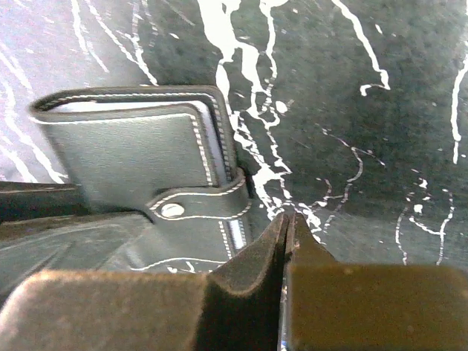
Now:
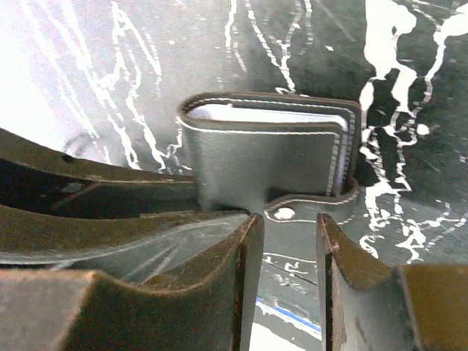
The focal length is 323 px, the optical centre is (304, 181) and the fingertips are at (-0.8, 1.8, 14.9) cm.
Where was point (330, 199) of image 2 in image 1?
[213, 190]
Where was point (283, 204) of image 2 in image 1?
[167, 200]
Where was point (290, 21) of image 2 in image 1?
[130, 12]
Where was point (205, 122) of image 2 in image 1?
[53, 115]
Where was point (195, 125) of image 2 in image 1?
[44, 119]
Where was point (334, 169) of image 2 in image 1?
[205, 155]
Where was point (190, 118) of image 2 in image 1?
[40, 113]
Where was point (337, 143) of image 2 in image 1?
[196, 126]
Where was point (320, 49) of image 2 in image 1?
[166, 38]
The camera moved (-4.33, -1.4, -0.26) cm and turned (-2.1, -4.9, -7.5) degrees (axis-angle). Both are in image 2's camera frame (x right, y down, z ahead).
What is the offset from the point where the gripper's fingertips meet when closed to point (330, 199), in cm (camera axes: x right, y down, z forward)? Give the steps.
Match in image 1: (213, 190)
Lens distortion: small
Corrected for the turn = (213, 190) rotated by (2.1, 4.9, 7.5) degrees = (242, 168)
Shift in x = 242 - 330 = -88 px
Pixels from centre = 242 - 304 = -62 px
Depth = (focal length · move right - pixels from centre · move ahead) / shift = (323 · (-4.33) - (-62) · (-0.26)) / (-88) = (-1398.59 - 16.12) / (-88) = -1414.71 / (-88) = 16.1 cm
Right of the camera = (x - centre x) · depth / focal length = (330 - 304) · 16.1 / 323 = 1.3 cm
Down from the camera = (y - centre y) · depth / focal length = (199 - 181) · 16.1 / 323 = 0.9 cm
Offset = (right, down, depth) - fingertips = (1.3, 0.9, 16.1) - (-0.8, 1.8, 14.9) = (2.1, -0.9, 1.2) cm
Between the fingers? maybe
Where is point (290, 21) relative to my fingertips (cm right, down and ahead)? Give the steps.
Match in image 1: (130, 12)
Lens distortion: small
Corrected for the turn = (130, 12) rotated by (2.1, 4.9, 7.5) degrees = (184, -16)
Shift in x = 184 - 290 = -106 px
Pixels from centre = 184 - 304 = -120 px
Depth = (focal length · move right - pixels from centre · move ahead) / shift = (323 · (-4.33) - (-120) · (-0.26)) / (-106) = (-1398.59 - 31.2) / (-106) = -1429.79 / (-106) = 13.5 cm
Right of the camera = (x - centre x) · depth / focal length = (290 - 304) · 13.5 / 323 = -0.6 cm
Down from the camera = (y - centre y) · depth / focal length = (21 - 181) · 13.5 / 323 = -6.7 cm
Offset = (right, down, depth) - fingertips = (-0.6, -6.7, 13.5) - (-0.8, 1.8, 14.9) = (0.2, -8.5, -1.4) cm
Between the fingers? no
